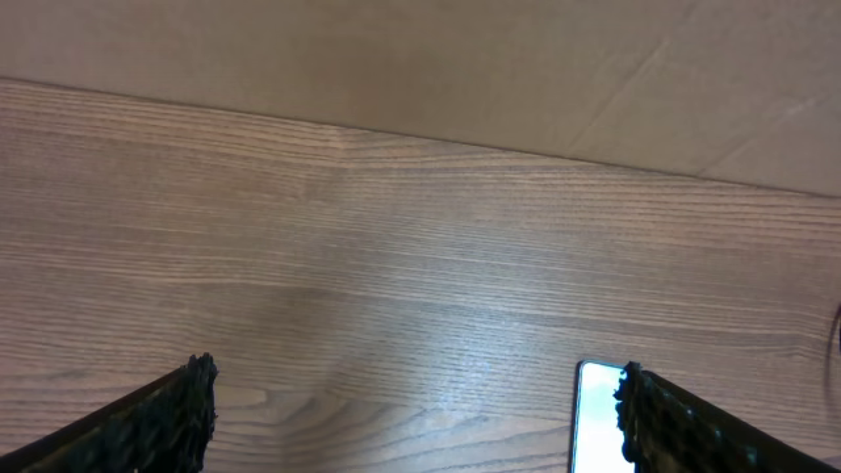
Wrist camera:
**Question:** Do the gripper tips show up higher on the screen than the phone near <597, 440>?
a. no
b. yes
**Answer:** b. yes

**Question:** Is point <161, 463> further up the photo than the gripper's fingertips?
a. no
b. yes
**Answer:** a. no

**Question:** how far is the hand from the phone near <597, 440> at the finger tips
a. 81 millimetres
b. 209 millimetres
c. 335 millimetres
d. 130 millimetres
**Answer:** c. 335 millimetres

